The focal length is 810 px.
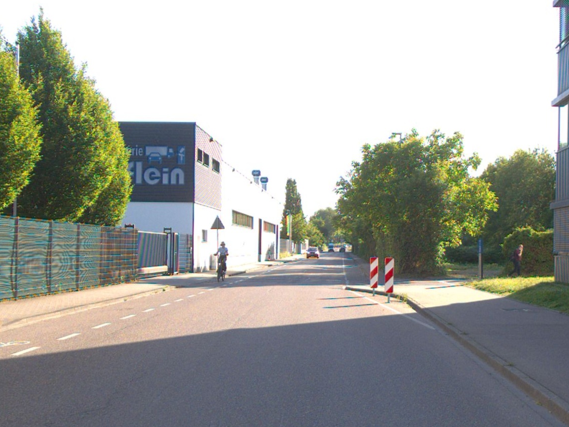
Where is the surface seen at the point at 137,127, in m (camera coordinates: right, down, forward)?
(-8.37, -4.68, 47.11)

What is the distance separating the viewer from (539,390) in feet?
28.5

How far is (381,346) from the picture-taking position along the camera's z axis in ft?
42.8

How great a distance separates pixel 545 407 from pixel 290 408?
2.63m

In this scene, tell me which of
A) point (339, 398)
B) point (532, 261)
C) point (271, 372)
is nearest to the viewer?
point (339, 398)

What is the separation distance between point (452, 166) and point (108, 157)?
2816 cm

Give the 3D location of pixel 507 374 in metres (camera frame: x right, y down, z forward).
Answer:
(2.86, 1.97, 10.28)

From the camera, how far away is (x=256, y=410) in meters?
7.81

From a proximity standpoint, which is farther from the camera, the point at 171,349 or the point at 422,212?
the point at 422,212

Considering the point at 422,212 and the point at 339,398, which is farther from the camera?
the point at 422,212

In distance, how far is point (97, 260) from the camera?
28.4 metres

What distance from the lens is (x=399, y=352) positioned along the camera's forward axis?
40.3 feet

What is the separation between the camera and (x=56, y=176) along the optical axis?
2617 cm

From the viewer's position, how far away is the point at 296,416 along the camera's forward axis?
7.53 metres

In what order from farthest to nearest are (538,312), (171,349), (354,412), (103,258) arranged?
(103,258) → (538,312) → (171,349) → (354,412)

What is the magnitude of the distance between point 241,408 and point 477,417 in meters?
2.27

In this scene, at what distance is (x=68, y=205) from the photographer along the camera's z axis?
84.4 ft

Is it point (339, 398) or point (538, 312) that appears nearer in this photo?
point (339, 398)

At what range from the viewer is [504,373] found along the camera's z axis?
10.5m

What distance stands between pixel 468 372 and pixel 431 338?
4.03 m

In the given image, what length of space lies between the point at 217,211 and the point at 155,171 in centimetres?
921

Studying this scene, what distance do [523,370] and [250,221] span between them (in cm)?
6791

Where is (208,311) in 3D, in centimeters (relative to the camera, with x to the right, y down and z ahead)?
(-184, 226, 1964)
